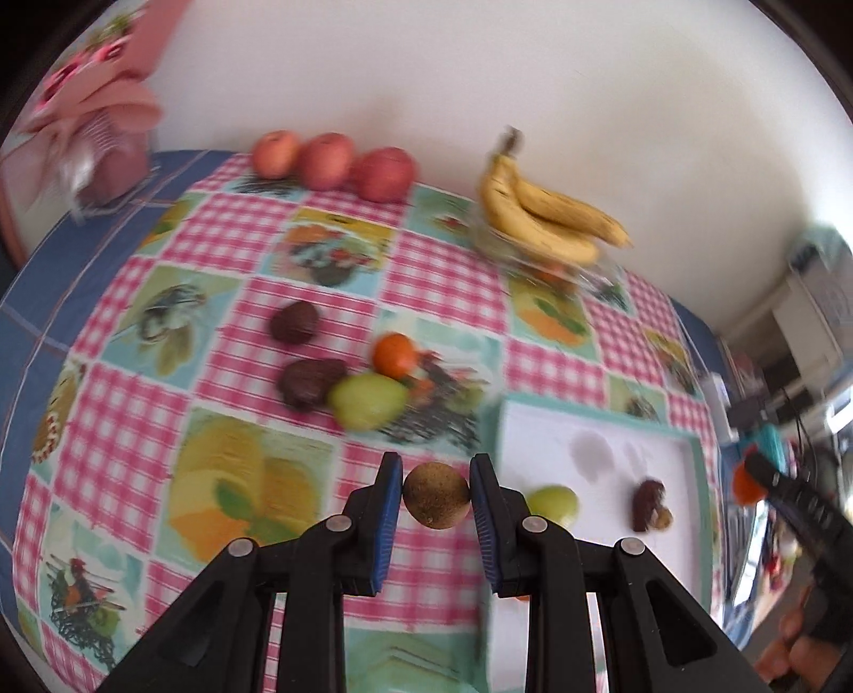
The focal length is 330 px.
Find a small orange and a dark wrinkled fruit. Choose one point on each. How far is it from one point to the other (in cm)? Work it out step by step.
Small orange: at (395, 354), depth ≈ 22.4 cm
Dark wrinkled fruit: at (306, 381), depth ≈ 19.3 cm
Gap across the image ≈ 5.6 cm
Depth gap = 22.4 - 19.3 = 3.1 cm
Total distance = √(gap across the image² + depth gap²) = √(5.6² + 3.1²) = 6.4 cm
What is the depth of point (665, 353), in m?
0.387
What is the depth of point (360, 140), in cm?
34.8
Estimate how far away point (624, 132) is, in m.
0.286
